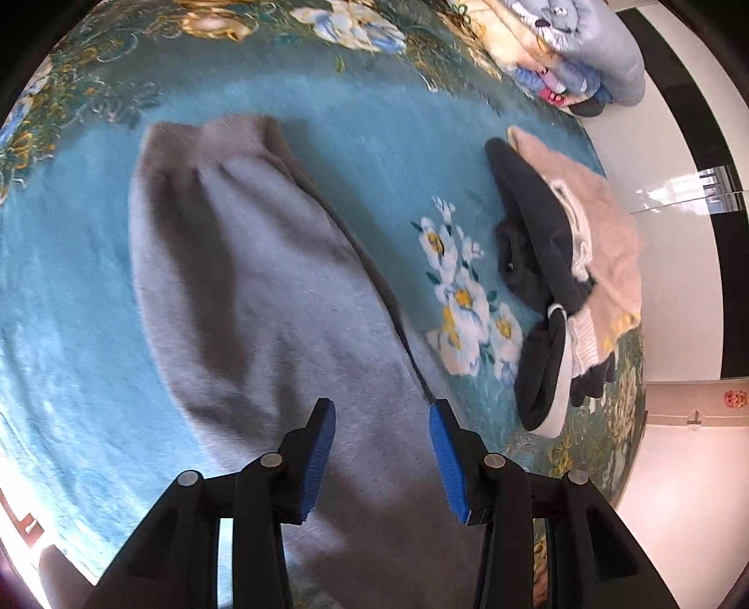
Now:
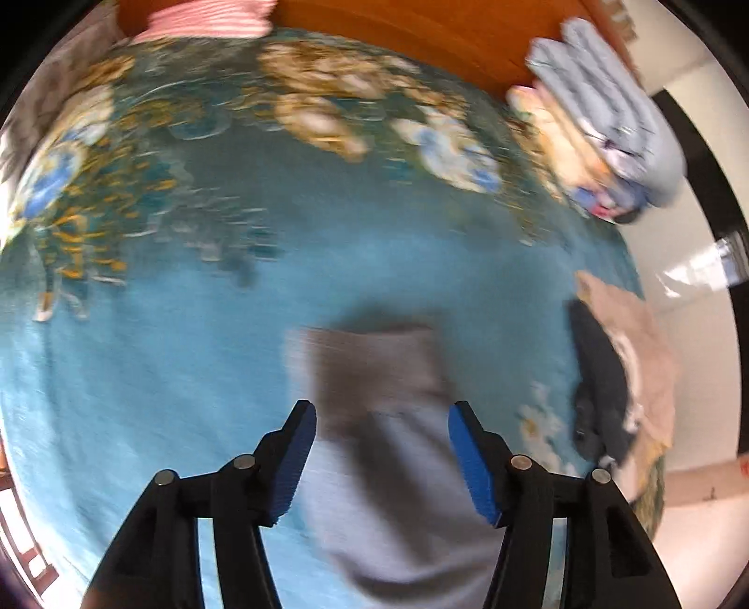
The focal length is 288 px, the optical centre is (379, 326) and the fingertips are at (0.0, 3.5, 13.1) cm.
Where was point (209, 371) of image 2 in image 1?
[99, 187]
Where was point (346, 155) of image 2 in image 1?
[237, 38]
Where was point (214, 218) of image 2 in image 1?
[118, 97]
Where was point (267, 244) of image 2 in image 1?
[153, 101]
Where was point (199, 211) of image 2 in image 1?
[108, 97]
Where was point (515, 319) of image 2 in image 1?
[408, 140]
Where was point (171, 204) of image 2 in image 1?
[90, 100]
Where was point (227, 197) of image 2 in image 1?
[129, 83]
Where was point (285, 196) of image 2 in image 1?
[174, 71]
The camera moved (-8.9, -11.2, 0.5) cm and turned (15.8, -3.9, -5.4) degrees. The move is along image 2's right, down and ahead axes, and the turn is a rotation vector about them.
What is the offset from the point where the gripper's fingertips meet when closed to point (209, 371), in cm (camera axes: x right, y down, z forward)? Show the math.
Match in image 1: (99, 187)
Lens distortion: too large to triangulate
Depth ≈ 14.9 cm
Right of the camera ≈ -10.2 cm
Down from the camera ≈ 2.7 cm
From the fingertips = (right, down, depth) − fingertips = (-10.2, 2.7, 14.9) − (0.0, 3.5, 13.1) = (-10.2, -0.8, 1.8) cm
If I closed now, would that point be between the fingertips? no
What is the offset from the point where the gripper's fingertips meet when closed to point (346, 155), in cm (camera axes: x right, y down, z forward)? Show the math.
Match in image 1: (237, 38)
Lens distortion: too large to triangulate
Depth ≈ 25.2 cm
Right of the camera ≈ -3.3 cm
Down from the camera ≈ -17.2 cm
From the fingertips = (right, down, depth) − fingertips = (-3.3, -17.2, 25.2) − (0.0, 3.5, 13.1) = (-3.3, -20.7, 12.1) cm
If I closed now, would that point be between the fingertips? no
